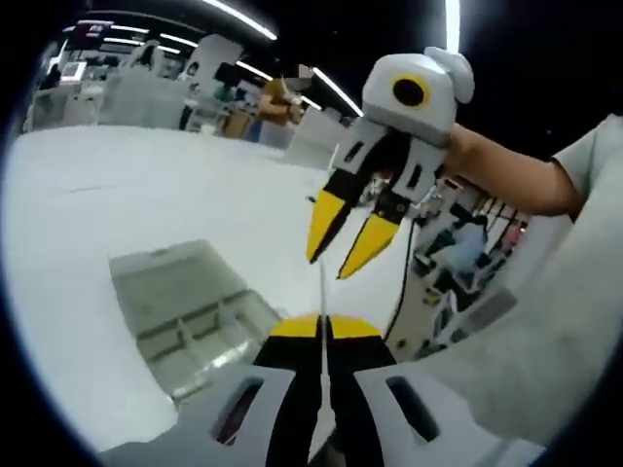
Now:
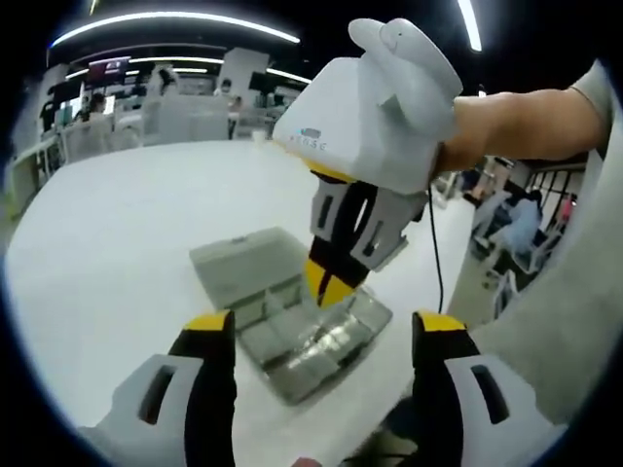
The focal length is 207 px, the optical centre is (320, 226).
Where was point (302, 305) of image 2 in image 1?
[221, 331]
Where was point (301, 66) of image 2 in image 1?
[270, 64]
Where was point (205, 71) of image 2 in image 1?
[178, 52]
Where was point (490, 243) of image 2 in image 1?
[431, 261]
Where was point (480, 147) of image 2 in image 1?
moved
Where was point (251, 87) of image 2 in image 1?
[216, 77]
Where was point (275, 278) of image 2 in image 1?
[194, 300]
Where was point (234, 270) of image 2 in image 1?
[152, 287]
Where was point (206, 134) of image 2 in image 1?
[159, 121]
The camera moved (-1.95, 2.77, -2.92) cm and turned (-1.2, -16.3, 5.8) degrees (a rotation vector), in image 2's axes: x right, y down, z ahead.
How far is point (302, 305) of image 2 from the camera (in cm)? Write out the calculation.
Same point in image 1: (221, 331)
Lens distortion: too large to triangulate
Depth by eye: about 26.7 cm
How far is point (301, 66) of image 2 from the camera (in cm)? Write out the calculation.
Same point in image 1: (270, 64)
Lens distortion: too large to triangulate
Depth by eye: about 361.3 cm
